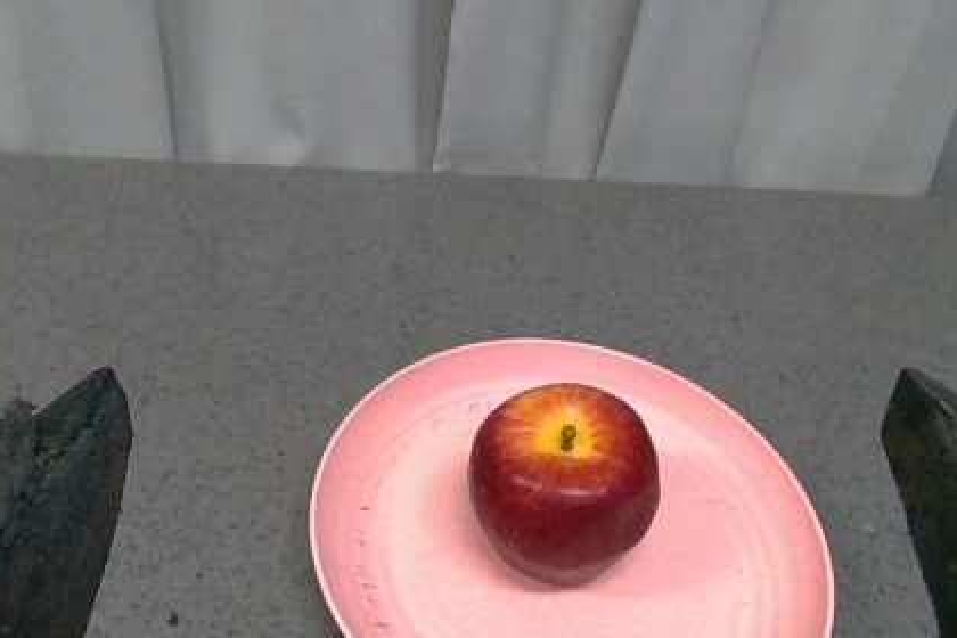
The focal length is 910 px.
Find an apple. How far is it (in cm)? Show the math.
Position in the image: (563, 459)
Endpoints: (521, 392), (607, 566)
Size in pixels = √((607 − 521)² + (566 − 392)²) = 194 px
Physical size ≈ 7.8 cm
Distance from the camera = focal length × physical size ÷ size in pixels = 910 × 7.8 ÷ 194 = 36.6 cm
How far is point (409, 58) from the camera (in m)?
0.66
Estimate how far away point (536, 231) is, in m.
0.64
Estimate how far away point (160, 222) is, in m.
0.63
